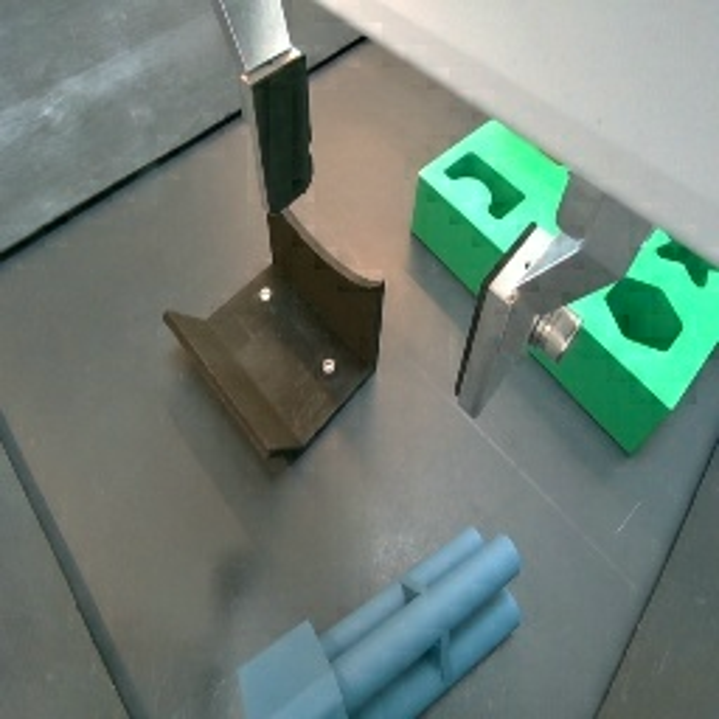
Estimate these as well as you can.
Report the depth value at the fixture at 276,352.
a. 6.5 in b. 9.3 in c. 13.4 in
c
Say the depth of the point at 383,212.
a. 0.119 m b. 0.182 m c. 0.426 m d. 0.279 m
c
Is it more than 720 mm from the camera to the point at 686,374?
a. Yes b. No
b
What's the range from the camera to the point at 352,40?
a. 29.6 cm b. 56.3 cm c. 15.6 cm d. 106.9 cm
b
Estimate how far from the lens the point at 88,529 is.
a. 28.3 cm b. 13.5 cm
a
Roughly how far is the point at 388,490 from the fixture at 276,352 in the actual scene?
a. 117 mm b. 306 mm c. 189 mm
a
